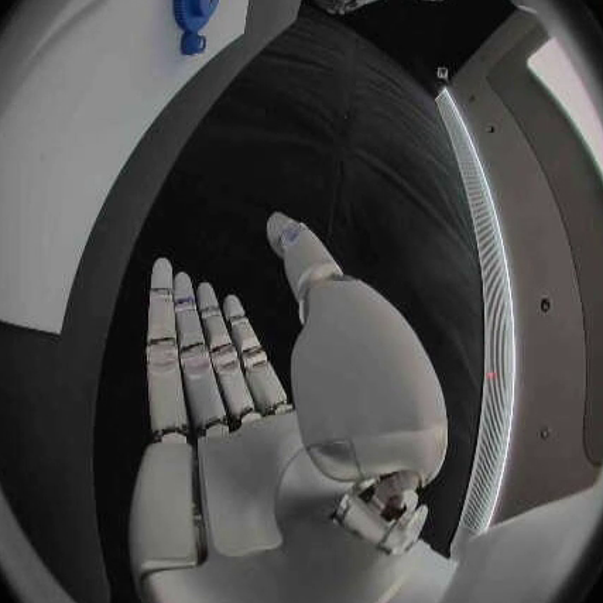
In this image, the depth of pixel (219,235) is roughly 58.0 cm.
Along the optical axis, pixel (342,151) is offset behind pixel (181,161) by 25.6 cm.
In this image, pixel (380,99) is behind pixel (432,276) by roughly 27.4 cm.
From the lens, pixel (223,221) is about 59.4 cm away.
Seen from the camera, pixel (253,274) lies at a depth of 59.1 cm.
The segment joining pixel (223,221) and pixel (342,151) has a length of 64.9 cm.
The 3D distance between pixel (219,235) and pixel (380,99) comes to 156.6 cm.
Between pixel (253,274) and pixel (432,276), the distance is 89.0 cm.
